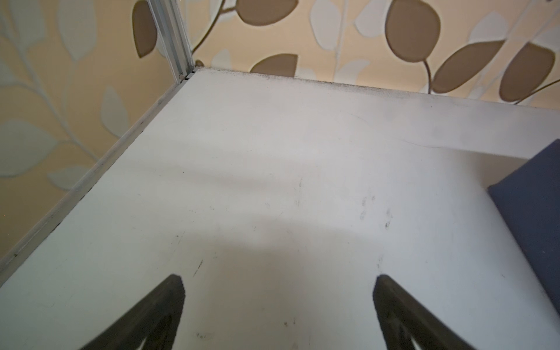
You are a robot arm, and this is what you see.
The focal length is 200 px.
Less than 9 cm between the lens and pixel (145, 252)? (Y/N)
N
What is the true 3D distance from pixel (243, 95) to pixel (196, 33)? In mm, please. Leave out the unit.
157
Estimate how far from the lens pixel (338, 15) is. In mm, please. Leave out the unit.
333
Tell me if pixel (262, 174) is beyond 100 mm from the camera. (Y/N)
Y
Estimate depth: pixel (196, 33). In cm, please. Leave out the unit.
38.3
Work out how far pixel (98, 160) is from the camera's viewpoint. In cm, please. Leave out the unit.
27.2
